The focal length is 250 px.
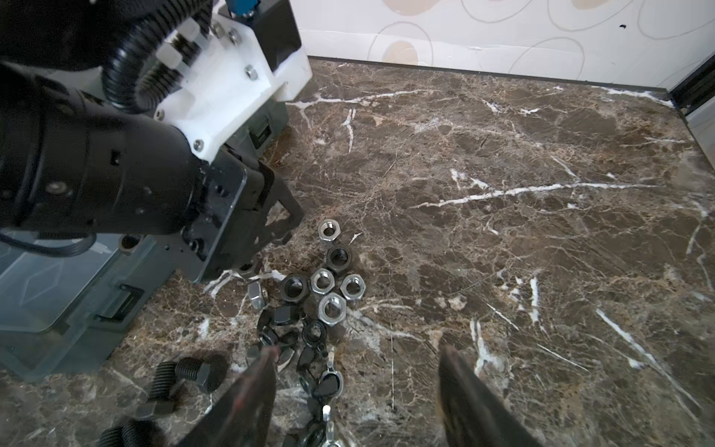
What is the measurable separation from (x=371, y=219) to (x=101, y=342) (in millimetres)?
240

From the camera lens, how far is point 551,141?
0.309 metres

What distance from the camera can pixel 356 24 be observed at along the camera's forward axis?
376 mm

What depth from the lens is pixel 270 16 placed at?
12.9 centimetres

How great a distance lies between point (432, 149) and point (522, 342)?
20.4 cm

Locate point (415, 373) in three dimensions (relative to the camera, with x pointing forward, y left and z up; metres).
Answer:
(0.202, -0.048, -0.115)

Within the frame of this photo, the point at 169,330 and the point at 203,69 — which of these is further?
the point at 169,330

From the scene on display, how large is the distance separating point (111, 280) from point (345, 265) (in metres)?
0.177

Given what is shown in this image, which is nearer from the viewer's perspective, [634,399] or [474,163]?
[634,399]

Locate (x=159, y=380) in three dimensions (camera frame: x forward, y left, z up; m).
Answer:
(0.188, 0.148, -0.111)

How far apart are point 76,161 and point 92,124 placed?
0.050ft

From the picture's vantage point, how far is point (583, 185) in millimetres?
281

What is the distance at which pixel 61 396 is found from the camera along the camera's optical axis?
195mm

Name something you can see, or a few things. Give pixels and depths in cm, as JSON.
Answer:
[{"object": "nuts", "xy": [328, 287], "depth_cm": 22.3}]

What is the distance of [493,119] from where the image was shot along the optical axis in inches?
12.81

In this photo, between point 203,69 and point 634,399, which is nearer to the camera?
point 203,69

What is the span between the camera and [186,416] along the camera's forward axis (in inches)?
7.50

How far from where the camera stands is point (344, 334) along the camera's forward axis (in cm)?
21.5
